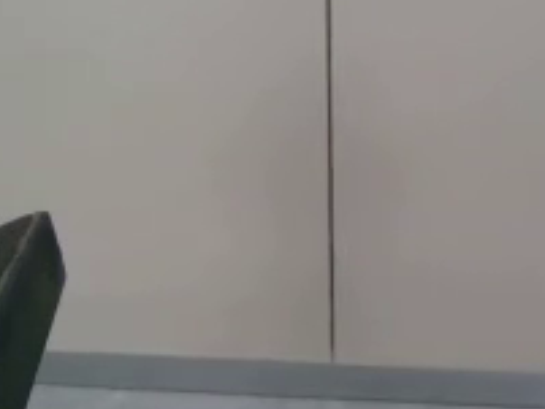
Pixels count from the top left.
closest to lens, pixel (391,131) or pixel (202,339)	pixel (391,131)
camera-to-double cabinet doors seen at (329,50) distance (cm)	68.0
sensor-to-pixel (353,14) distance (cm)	66.1
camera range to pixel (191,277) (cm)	83.8
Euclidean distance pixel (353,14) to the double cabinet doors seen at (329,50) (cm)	3.4
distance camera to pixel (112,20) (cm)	68.3
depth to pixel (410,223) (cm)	77.4
